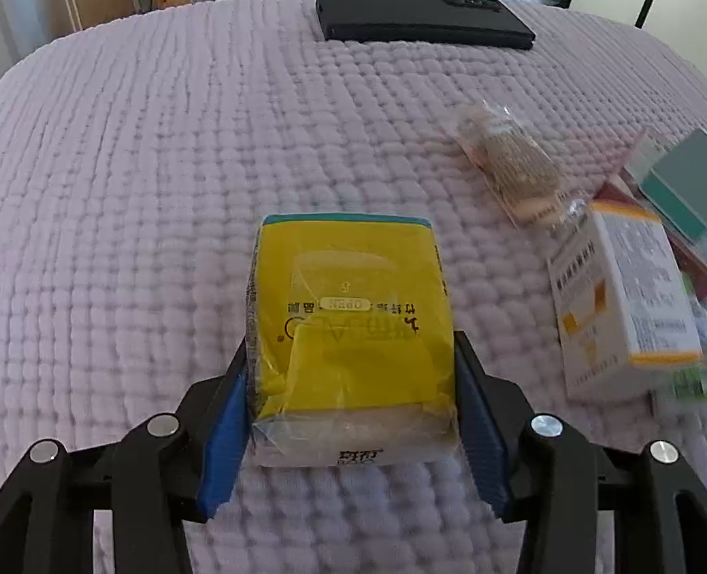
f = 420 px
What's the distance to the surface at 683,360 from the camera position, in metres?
roughly 0.104 m
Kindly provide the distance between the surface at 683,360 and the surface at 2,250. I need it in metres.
roughly 0.283 m
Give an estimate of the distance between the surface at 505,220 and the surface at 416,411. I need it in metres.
roughly 0.112 m
